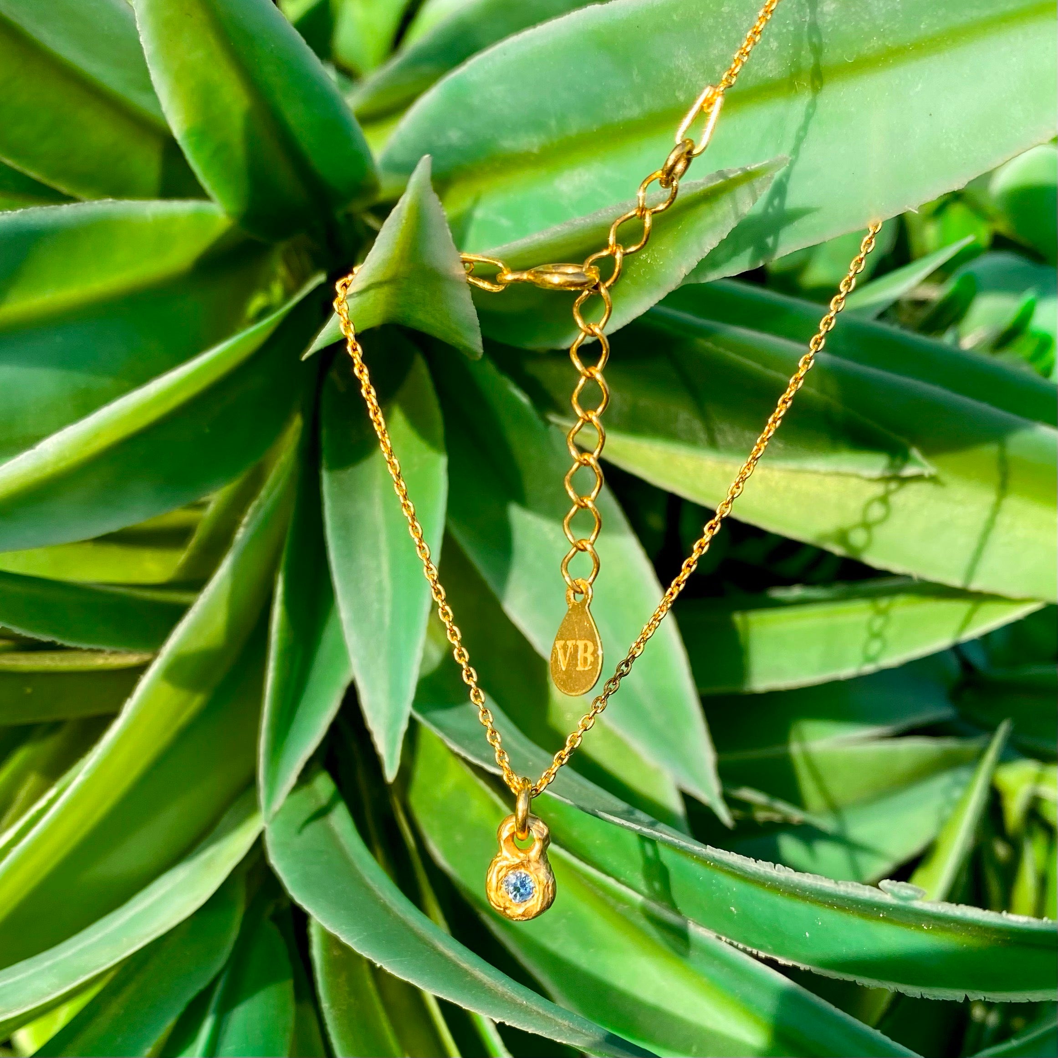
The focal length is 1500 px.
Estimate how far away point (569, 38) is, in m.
0.147
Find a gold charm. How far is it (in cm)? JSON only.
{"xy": [521, 868], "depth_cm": 14.5}
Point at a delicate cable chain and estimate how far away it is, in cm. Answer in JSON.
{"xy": [721, 514], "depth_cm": 15.5}
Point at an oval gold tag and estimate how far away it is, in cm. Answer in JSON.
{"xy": [577, 651], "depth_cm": 15.1}
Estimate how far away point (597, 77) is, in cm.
14.8
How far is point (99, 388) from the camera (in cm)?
15.1
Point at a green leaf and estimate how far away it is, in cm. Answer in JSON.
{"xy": [532, 555], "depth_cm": 16.3}
